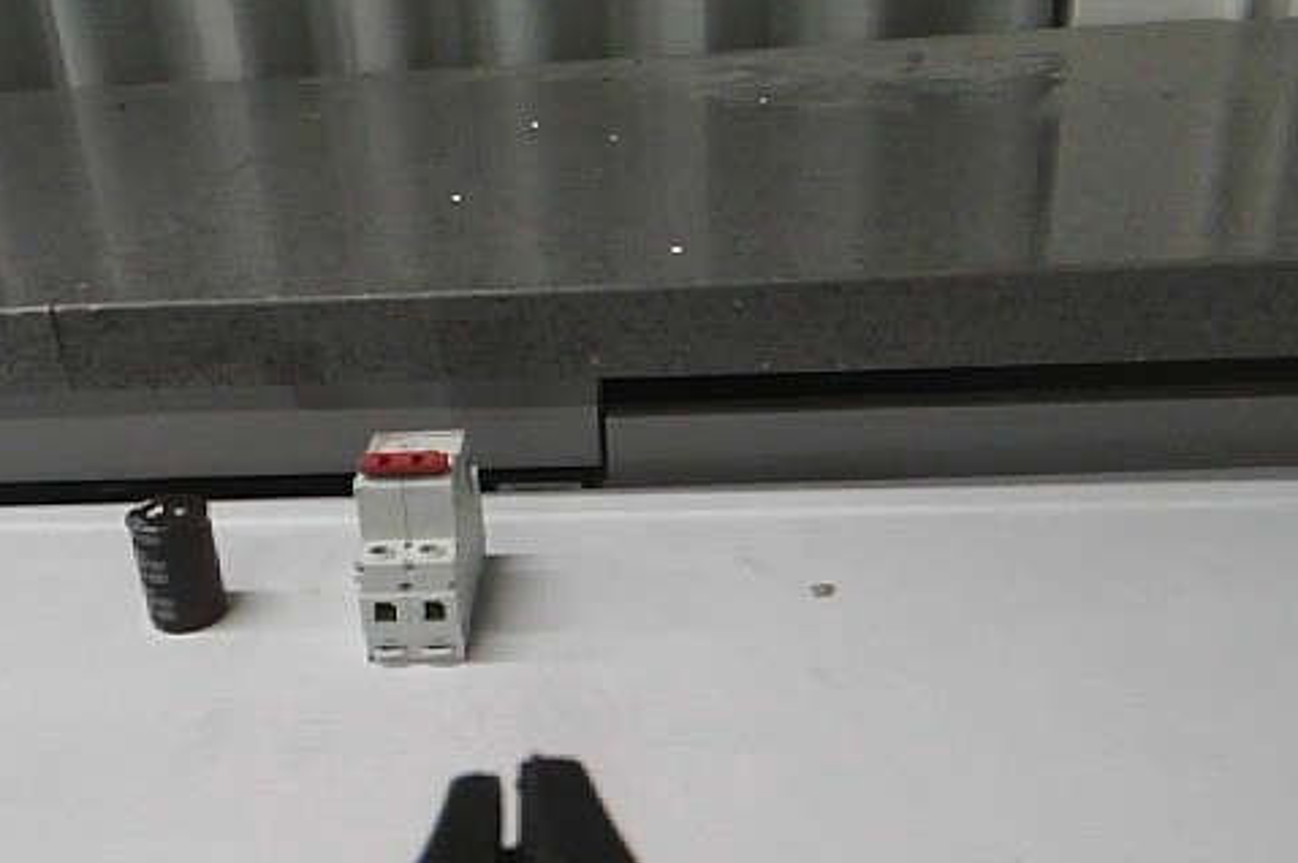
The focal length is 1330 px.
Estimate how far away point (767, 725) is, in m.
0.431
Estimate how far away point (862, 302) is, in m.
0.529
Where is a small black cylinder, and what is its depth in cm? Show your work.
Pixel: (169, 525)
Endpoints: (162, 497), (193, 632)
Span in pixels = √((193 − 162)² + (632 − 497)²) = 139 px
Physical span ≈ 5.2 cm
Depth = focal length × physical span / span in pixels = 1330 × 5.2 / 139 = 49.8 cm
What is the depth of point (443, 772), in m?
0.423
